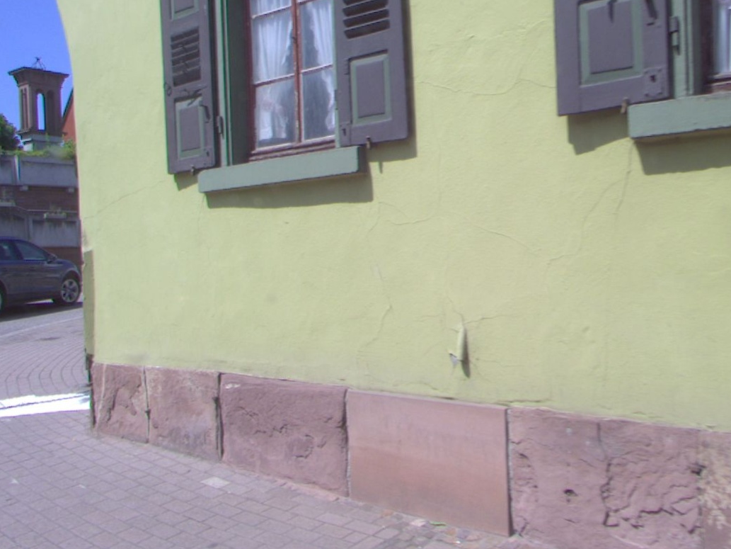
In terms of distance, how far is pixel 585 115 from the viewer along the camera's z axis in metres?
2.78

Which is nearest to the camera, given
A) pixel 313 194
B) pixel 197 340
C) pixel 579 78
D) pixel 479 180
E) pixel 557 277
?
pixel 579 78

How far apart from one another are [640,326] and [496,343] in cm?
72

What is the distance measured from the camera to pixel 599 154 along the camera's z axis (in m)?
2.81

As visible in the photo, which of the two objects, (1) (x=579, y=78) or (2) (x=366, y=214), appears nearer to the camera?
(1) (x=579, y=78)

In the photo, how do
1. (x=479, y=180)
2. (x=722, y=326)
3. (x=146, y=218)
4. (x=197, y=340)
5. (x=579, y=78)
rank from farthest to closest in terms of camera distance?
(x=146, y=218) > (x=197, y=340) > (x=479, y=180) > (x=579, y=78) > (x=722, y=326)

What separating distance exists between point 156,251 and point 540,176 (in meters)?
3.01

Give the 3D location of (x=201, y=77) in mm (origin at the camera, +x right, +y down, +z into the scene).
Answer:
(-1006, -1188, 4567)

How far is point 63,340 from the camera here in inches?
435

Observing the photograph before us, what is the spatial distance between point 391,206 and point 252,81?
4.95 ft

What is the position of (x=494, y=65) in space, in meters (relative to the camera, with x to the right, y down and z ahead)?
(0.60, -0.93, 3.15)

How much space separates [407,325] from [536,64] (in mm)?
1401

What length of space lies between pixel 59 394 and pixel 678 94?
6.64 metres

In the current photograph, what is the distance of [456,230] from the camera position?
3376mm

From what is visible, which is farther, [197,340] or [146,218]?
[146,218]

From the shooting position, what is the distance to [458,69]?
328 centimetres

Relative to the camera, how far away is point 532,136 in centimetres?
302

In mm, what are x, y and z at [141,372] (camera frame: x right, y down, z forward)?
(-1512, 650, 5172)

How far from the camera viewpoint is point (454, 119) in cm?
332

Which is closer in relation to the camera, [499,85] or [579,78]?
[579,78]

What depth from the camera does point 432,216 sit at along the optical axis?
3472 millimetres

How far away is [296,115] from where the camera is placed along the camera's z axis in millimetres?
4937

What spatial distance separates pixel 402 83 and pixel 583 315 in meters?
1.44
